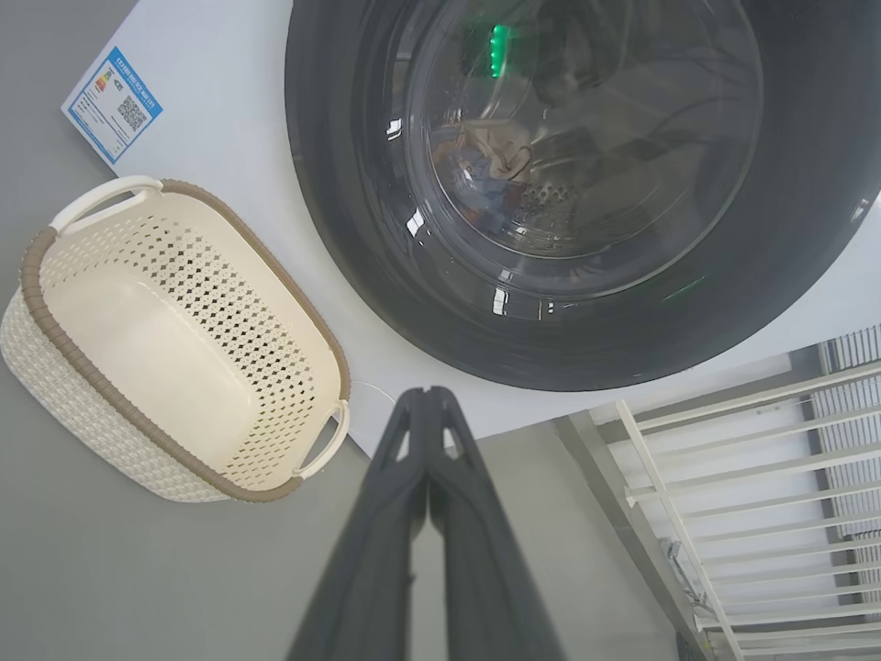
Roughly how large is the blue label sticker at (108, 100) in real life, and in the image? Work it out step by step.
True span ≈ 7.2 cm
Endpoints: (88, 82), (142, 131)
Apparent span = √((142 - 88)² + (131 - 82)²) = 73 px
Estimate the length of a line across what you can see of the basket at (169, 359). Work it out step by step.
True span ≈ 23.9 cm
Endpoints: (86, 444), (271, 258)
Apparent span = √((271 - 86)² + (444 - 258)²) = 262 px
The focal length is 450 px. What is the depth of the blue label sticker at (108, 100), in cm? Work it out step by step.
Distance from the camera = focal length × true span / apparent span = 450 × 7.2 / 73 = 44.4 cm
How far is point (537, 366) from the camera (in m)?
0.454
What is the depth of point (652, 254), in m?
0.424
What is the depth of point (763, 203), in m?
0.356
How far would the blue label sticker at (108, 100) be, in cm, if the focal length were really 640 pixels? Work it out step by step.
Distance from the camera = focal length × true span / apparent span = 640 × 7.2 / 73 = 63.1 cm
